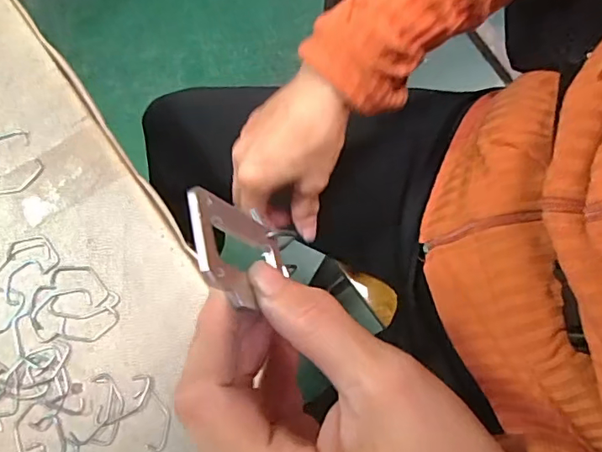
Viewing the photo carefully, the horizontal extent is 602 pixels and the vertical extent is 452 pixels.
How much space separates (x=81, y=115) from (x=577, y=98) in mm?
324

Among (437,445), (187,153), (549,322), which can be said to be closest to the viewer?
(437,445)

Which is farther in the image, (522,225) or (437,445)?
(522,225)

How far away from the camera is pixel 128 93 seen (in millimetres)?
1315

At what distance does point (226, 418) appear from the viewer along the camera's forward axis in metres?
0.135

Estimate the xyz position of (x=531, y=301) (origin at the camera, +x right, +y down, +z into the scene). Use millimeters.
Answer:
(132, 44, 293)

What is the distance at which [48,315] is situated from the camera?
1.133 ft

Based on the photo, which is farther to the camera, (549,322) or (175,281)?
(175,281)

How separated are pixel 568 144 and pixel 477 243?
0.260 ft

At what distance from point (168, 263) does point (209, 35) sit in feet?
3.751

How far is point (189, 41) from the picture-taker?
1350 mm

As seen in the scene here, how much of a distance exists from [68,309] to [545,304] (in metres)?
0.301

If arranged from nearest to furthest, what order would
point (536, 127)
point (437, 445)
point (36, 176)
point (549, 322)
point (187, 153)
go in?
1. point (437, 445)
2. point (549, 322)
3. point (536, 127)
4. point (36, 176)
5. point (187, 153)

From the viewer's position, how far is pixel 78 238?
0.358 meters

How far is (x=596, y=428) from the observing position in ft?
0.951

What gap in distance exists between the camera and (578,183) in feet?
0.812

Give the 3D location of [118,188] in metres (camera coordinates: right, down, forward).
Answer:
(-0.128, -0.026, 0.367)

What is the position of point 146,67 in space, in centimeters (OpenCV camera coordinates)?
(-38.6, -39.3, 131.5)

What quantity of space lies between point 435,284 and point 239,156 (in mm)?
160

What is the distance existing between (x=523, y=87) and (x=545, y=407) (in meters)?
0.205

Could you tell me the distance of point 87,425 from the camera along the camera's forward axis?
1.077ft

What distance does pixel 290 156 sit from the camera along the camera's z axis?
328mm
